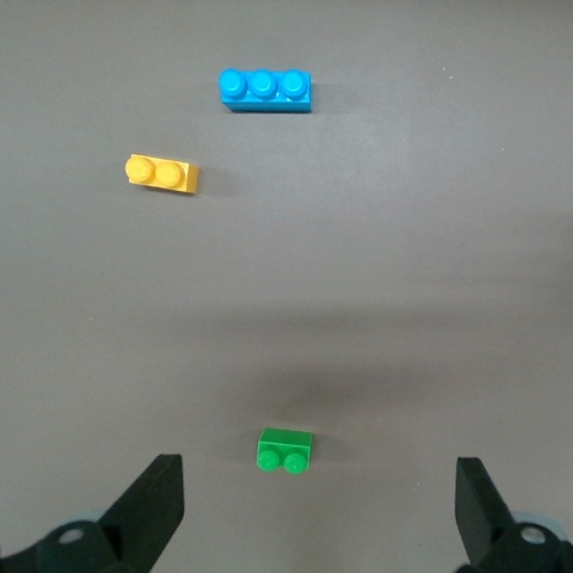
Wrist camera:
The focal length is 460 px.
Operator: Someone meant to say 'the left one' of the yellow block at pixel (152,172) and the green brick at pixel (284,448), as the camera sees them, but said 'the right one' by mistake. Which did they intend, the yellow block at pixel (152,172) or the green brick at pixel (284,448)?
Robot: the yellow block
Operator: If I drag the green brick at pixel (284,448) straight toward the yellow block at pixel (152,172), which way does it move in the image, left or right?
Robot: left
Operator: Sorting by position in the frame with the highest in the image listed first, which of the green brick at pixel (284,448) or the yellow block at pixel (152,172) comes first?
Robot: the yellow block
Operator: If rows were numbered upward starting from the bottom edge, which of the green brick at pixel (284,448) or the yellow block at pixel (152,172) would be in a lower-numbered row?
Robot: the green brick
